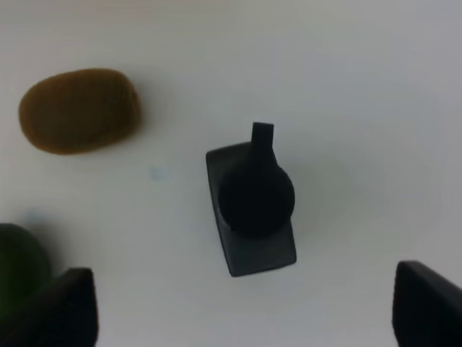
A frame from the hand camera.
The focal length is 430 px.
L/R offset to the pump bottle at pixel column 249, row 210 from the tips?
0.4 cm right

